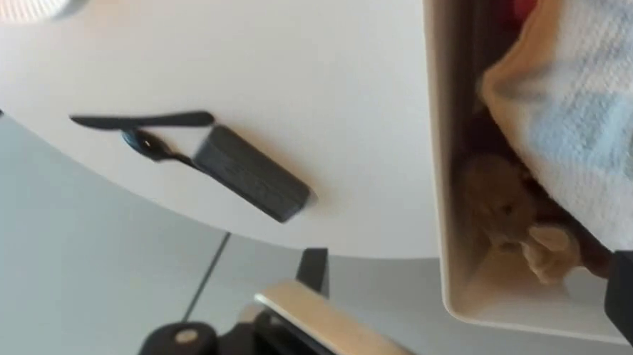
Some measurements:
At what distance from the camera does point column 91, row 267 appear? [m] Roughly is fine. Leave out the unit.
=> 1.10
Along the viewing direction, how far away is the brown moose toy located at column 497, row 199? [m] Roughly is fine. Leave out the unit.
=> 0.35
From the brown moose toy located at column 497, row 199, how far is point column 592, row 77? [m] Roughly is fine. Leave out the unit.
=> 0.11
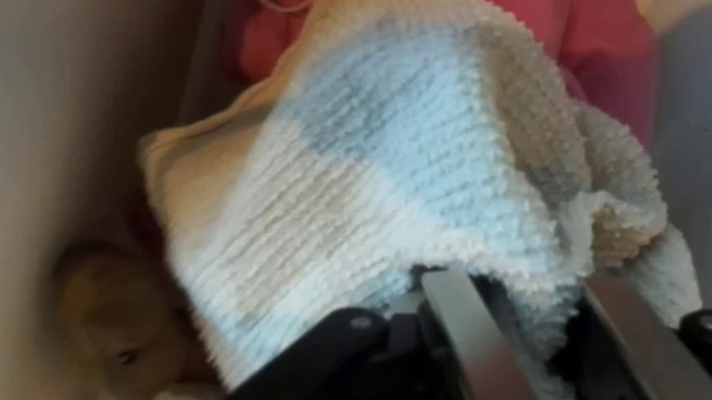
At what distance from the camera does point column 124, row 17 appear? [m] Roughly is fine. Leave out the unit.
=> 0.20
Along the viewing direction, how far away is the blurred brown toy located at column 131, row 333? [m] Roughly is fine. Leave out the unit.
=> 0.24
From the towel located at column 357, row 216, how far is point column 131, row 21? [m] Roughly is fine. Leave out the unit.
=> 0.11
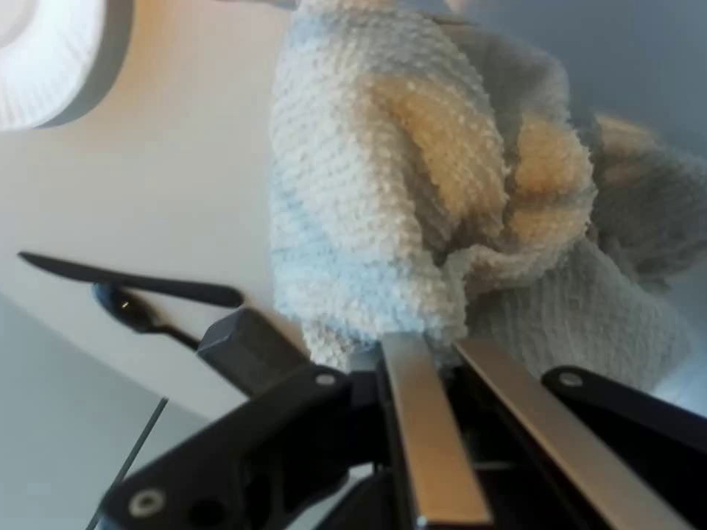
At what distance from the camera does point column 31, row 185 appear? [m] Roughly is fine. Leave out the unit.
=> 0.35
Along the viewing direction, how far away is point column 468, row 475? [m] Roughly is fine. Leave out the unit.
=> 0.08
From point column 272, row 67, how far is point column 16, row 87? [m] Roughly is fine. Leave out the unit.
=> 0.15
